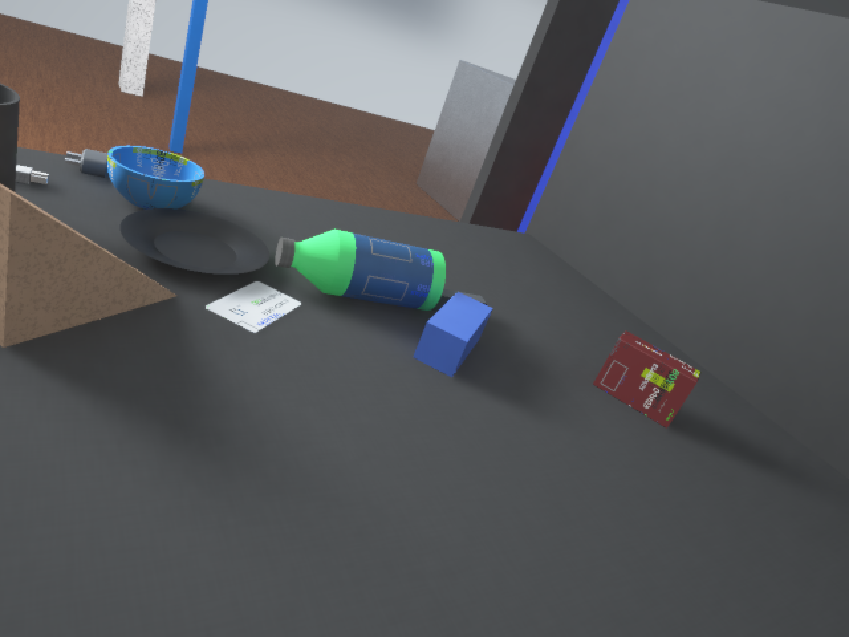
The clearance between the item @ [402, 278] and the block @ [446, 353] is 13 mm.
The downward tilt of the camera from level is 25°.
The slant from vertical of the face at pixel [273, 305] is 90°.
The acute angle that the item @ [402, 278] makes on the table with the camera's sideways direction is 18°.
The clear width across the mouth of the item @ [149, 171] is 92 mm.
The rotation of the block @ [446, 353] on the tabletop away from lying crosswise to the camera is 69°.
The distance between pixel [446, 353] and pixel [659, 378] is 239 mm.
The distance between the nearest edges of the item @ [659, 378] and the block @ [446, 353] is 137 mm.
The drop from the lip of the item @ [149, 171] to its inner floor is 42 mm.
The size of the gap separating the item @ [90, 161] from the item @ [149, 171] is 20 mm.
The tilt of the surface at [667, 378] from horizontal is 90°.
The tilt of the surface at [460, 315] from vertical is 90°.
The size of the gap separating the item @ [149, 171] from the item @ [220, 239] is 7 mm.
